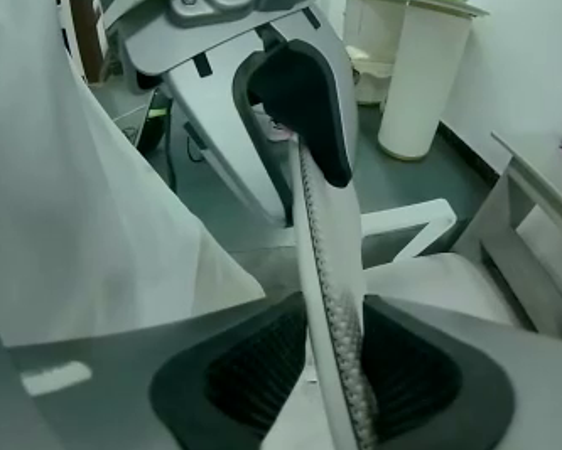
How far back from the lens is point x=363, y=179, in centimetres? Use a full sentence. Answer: The camera is separated from point x=363, y=179 by 109.8 cm.
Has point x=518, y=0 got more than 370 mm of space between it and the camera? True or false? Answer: True
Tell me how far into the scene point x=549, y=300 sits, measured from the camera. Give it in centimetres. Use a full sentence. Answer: Point x=549, y=300 has a depth from the camera of 62.7 cm.
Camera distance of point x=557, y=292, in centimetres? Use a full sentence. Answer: Seen from the camera, point x=557, y=292 lies at a depth of 62.4 cm.
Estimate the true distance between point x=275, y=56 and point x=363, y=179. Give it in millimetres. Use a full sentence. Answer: The 3D distance between point x=275, y=56 and point x=363, y=179 comes to 1056 mm.
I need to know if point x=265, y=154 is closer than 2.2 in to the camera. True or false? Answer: False
